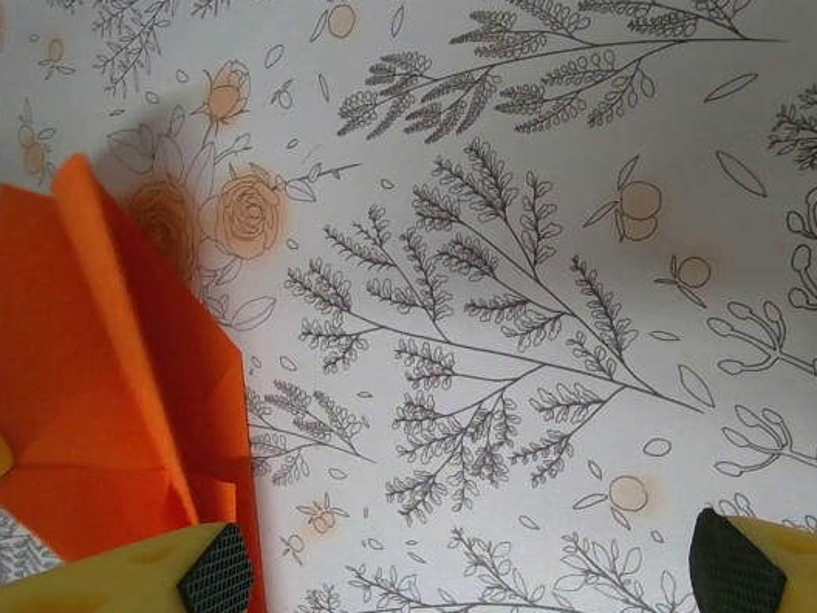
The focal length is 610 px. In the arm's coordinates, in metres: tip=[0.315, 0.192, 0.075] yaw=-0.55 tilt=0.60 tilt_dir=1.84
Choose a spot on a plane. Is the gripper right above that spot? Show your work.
Plane: at (98, 364)
Going straight down, the gripper lands at: (583, 449)
Error right in the image ≈ -0.158 m
Error up in the image ≈ 0.017 m
Image right, in the arm's axes = (cos(yaw), sin(yaw)) = (cos(-0.55), sin(-0.55)) = (0.853, -0.523)
Image up, in the arm's axes = (-sin(yaw), cos(yaw)) = (0.523, 0.853)
Move = error right · image right + error up · image up = -0.158 · (0.853, -0.523) + 0.017 · (0.523, 0.853) = (-0.126, 0.097) m
New position = tip + move = (0.315, 0.192) + (-0.126, 0.097) = (0.189, 0.289) m
Length of the move = √((-0.126)² + 0.097²) = 0.159 m
Lined up (within 0.02 m)? 0.159 ≥ 0.02, so no
